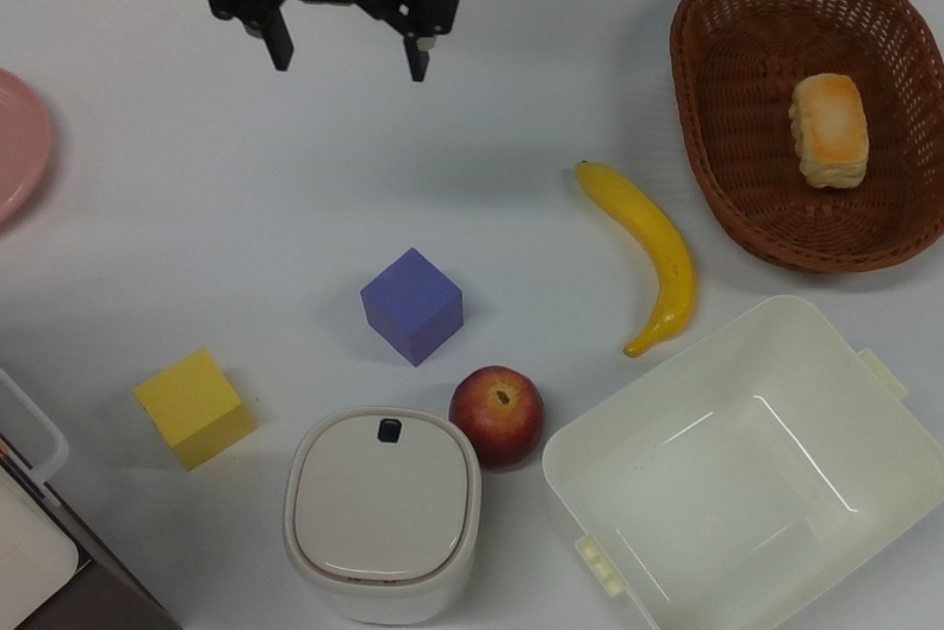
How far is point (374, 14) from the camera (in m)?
0.621
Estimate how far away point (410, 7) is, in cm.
64.3
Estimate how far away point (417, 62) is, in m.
0.661
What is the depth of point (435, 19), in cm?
62.3
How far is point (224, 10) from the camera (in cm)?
64.7
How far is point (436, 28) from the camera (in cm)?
62.7
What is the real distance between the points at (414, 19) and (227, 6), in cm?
11.6
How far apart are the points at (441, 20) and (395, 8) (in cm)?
2.8
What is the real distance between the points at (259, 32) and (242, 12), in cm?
1.7
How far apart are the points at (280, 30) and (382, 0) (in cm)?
9.5
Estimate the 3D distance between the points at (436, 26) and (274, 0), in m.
0.097
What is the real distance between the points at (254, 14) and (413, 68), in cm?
10.0
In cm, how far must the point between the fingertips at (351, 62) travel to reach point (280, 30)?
4.8
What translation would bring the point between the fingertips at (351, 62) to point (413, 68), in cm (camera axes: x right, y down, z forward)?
4.2, 1.0, -2.3
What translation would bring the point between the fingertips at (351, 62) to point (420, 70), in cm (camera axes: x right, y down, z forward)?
4.6, 1.0, -1.6
